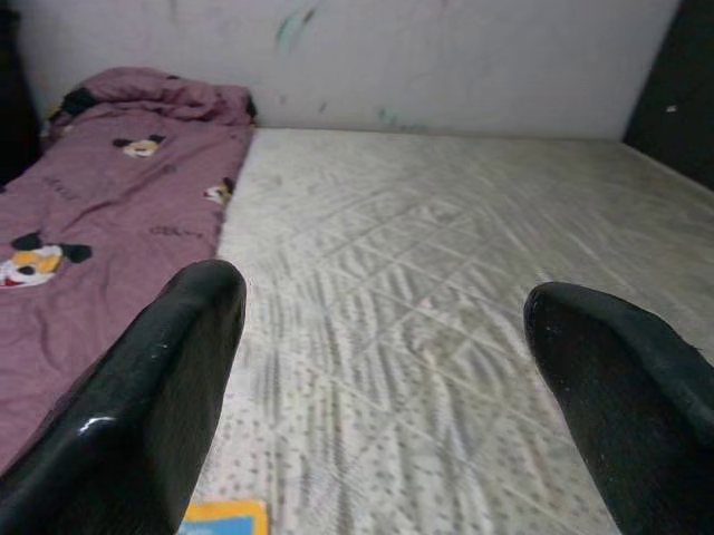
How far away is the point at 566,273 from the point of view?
0.804m

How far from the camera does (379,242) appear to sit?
2.723 feet

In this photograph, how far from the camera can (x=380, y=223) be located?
89.0cm

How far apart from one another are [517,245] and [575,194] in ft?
1.190

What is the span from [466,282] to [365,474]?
0.386 meters

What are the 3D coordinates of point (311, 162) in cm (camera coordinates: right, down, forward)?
(-12.0, -25.6, 111.0)

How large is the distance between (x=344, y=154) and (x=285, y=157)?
15.9cm

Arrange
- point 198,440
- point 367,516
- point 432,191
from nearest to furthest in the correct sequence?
point 198,440 < point 367,516 < point 432,191

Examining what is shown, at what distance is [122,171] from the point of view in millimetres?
919

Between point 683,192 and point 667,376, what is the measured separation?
4.657 feet

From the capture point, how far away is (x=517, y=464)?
1.573 ft

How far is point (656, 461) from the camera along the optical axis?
63 millimetres

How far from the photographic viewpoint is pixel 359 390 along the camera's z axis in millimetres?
545

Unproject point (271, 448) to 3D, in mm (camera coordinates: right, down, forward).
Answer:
(-93, 191, 474)

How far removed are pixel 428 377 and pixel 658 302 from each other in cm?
46.4

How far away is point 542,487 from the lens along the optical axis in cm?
46.0

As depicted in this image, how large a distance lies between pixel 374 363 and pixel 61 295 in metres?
0.437

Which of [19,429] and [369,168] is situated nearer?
[19,429]

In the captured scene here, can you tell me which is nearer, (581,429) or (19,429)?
(581,429)

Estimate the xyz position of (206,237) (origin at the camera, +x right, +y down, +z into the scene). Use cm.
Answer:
(-26.1, -4.8, 76.7)

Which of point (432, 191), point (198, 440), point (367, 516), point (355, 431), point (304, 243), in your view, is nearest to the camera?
point (198, 440)

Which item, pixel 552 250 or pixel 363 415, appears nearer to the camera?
pixel 363 415

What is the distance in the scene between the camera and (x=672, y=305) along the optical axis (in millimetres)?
757
